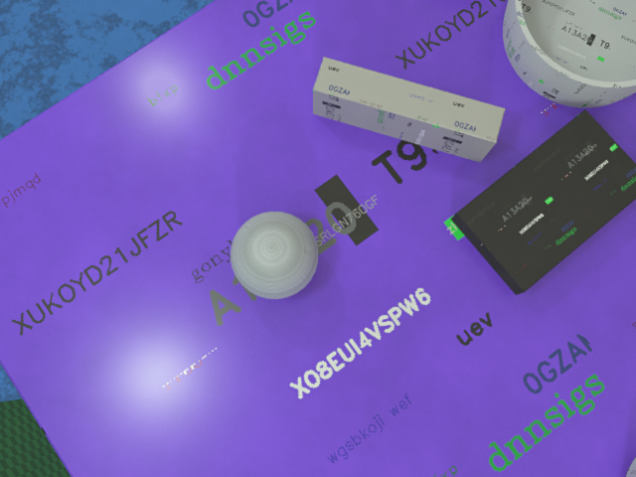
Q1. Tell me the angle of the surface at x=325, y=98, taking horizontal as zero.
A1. 89 degrees

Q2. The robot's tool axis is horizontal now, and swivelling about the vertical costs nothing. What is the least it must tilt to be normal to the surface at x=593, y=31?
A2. 90 degrees

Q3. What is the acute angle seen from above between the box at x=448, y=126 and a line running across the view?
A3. 17 degrees

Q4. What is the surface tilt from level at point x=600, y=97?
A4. 85 degrees

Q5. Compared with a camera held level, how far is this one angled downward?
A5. 79 degrees

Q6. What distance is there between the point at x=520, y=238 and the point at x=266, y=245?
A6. 16.9 centimeters

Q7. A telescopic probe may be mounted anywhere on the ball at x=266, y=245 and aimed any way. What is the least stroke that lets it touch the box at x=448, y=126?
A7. 8.2 centimeters

